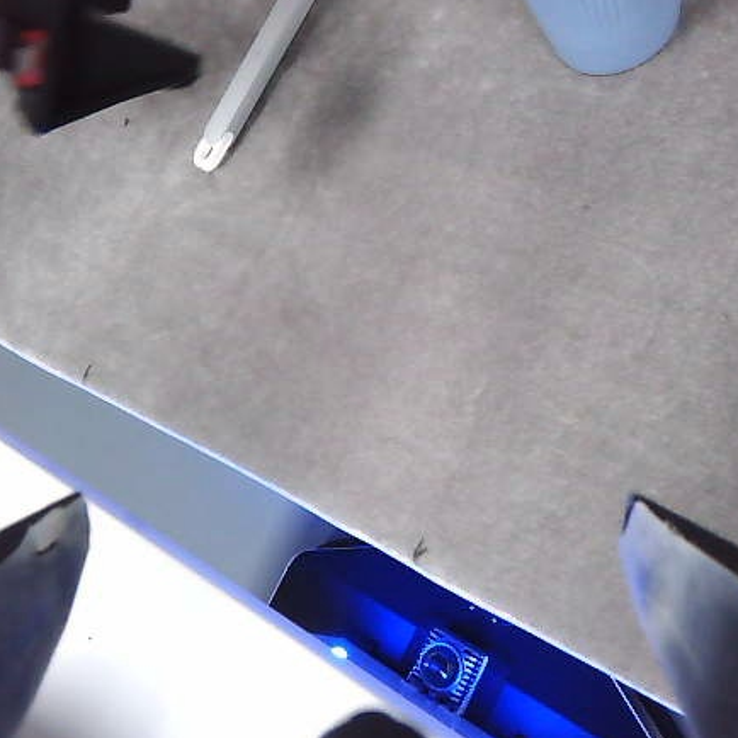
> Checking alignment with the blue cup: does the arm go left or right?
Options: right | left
right
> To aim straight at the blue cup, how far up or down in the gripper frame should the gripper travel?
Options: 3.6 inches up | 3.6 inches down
3.6 inches up
